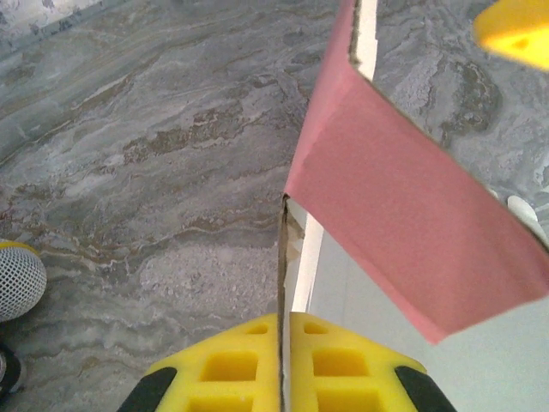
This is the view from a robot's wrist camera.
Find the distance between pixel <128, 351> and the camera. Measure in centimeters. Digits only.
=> 22.4
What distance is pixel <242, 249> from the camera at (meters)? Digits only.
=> 0.262
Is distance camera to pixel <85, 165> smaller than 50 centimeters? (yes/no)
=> Yes
